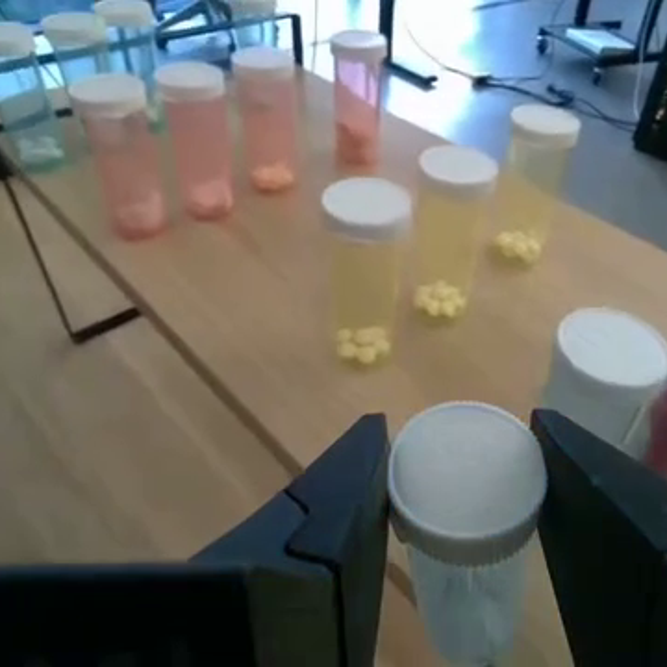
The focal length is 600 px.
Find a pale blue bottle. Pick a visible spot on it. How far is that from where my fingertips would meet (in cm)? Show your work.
Where the fingertips would meet: at (463, 436), depth ≈ 10.9 cm
Pale blue bottle: at (464, 491), depth ≈ 9.0 cm
Forward = object depth - fingertip depth = 9.0 - 10.9 = -1.9 cm
Right of the fingertips ≈ -0.2 cm
Down from the fingertips ≈ 0.5 cm
Distance = √(forward² + right² + down²) = √((-1.9)² + (-0.2)² + 0.5²) = 2.0 cm
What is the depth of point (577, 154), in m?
2.606
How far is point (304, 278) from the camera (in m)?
0.245
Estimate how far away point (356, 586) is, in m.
0.071
